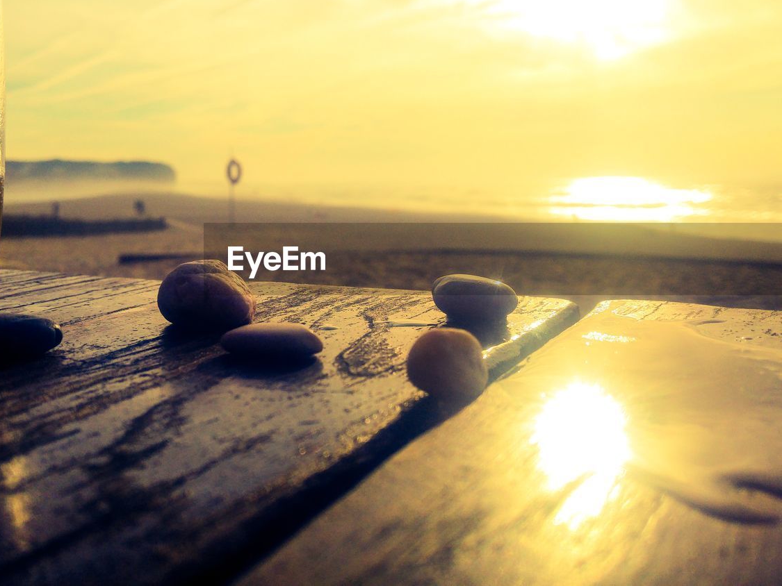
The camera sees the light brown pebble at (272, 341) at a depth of 47.0 cm.
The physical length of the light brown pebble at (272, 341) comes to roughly 4.5 cm.
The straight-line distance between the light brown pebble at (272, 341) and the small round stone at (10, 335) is 11.7 cm.
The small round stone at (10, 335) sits 47.3 cm from the camera.
